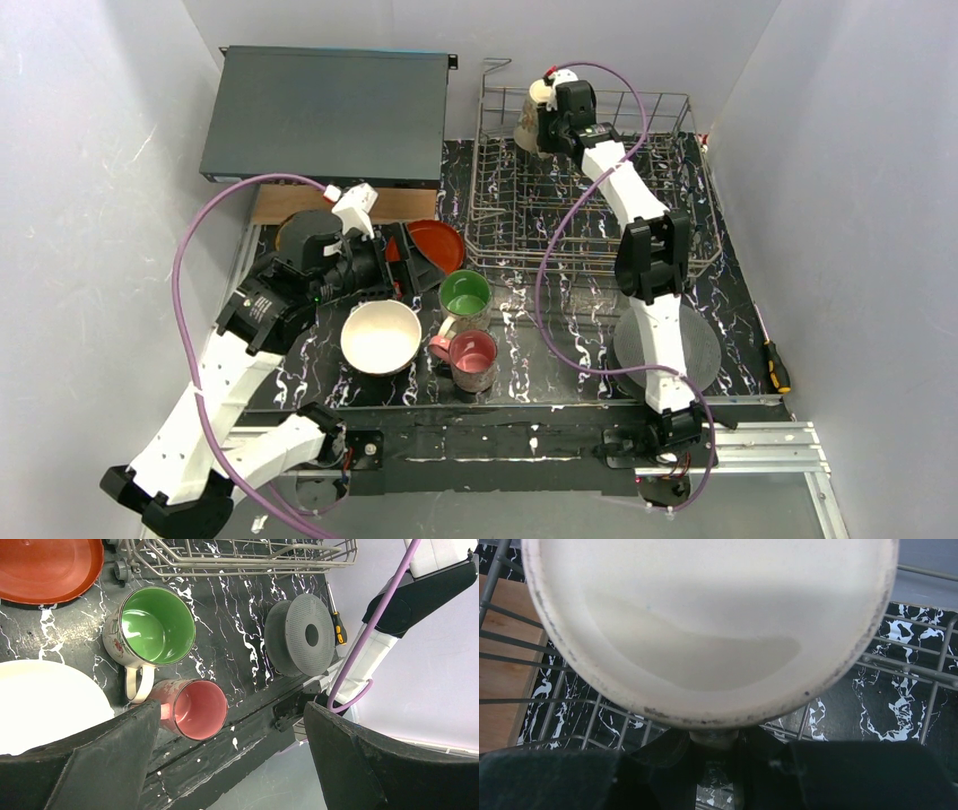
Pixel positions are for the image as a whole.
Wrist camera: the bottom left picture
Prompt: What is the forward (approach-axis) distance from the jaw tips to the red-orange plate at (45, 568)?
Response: 0.237 metres

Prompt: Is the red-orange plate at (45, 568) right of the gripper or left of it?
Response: left

